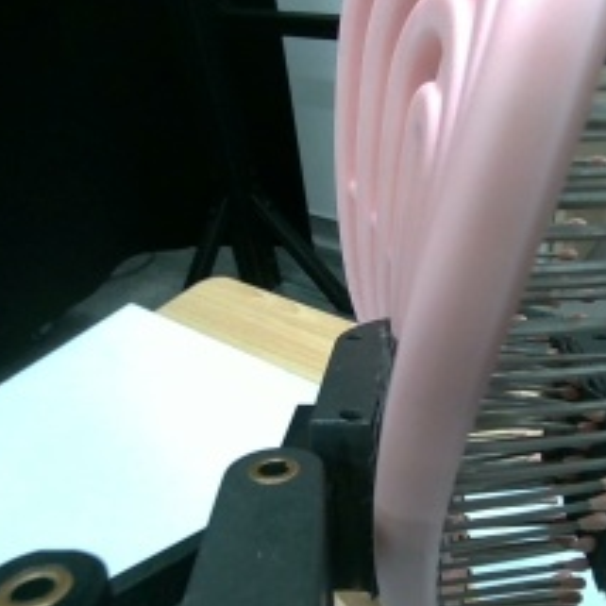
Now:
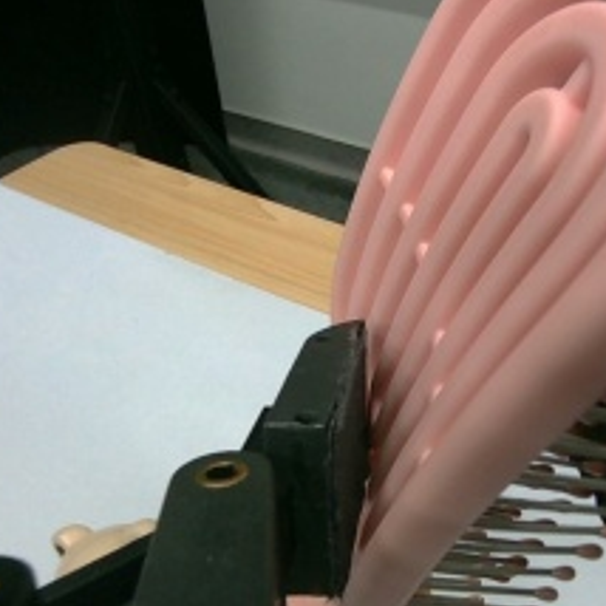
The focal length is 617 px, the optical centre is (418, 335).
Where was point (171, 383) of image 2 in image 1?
hidden
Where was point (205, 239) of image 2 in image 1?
[311, 357]
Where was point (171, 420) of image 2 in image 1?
hidden
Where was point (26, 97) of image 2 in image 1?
[146, 213]
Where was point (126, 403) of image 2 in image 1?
hidden
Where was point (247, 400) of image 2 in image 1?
hidden
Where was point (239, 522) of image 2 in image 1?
on the gripper
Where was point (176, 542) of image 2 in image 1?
on the gripper
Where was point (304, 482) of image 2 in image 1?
on the gripper
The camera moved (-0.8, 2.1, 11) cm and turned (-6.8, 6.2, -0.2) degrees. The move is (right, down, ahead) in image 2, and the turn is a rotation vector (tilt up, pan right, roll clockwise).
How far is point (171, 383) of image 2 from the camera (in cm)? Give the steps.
In image 1: hidden, so can't triangulate
Depth ≈ 29.5 cm
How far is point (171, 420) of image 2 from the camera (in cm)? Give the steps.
In image 1: hidden, so can't triangulate
Depth ≈ 28.0 cm
